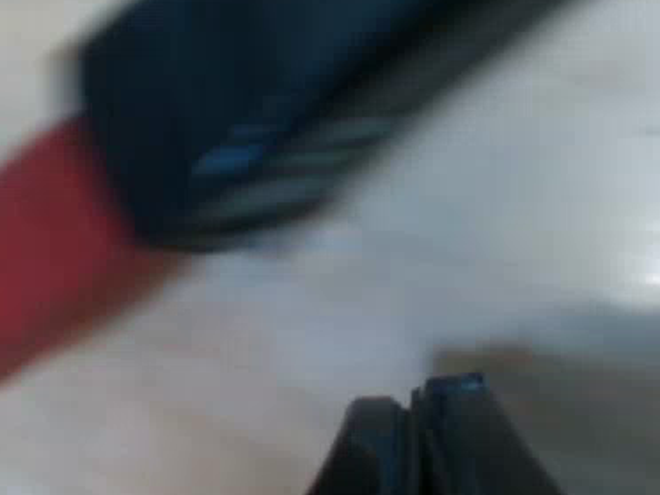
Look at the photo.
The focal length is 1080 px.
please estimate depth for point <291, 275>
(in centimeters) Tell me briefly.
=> The distance from the camera to point <291, 275> is 14.4 centimeters.
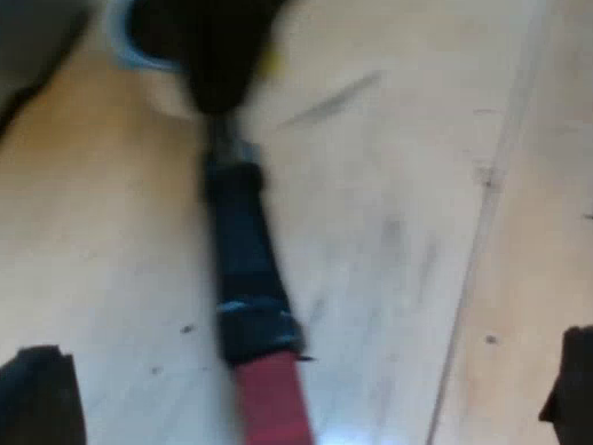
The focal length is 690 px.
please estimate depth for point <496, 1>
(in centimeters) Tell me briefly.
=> The distance from the camera to point <496, 1> is 41.1 centimeters.
